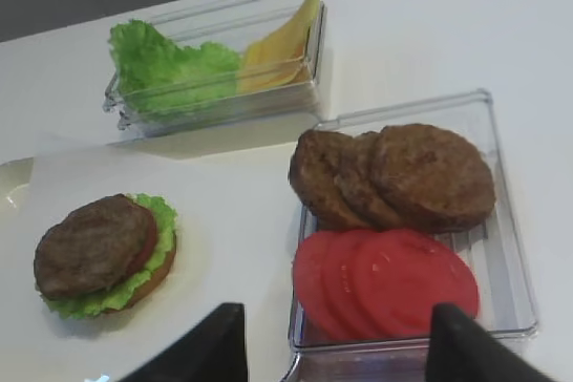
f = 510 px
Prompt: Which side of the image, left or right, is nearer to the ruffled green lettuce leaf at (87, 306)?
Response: Left

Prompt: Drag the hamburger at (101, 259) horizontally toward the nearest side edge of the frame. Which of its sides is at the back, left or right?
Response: Right

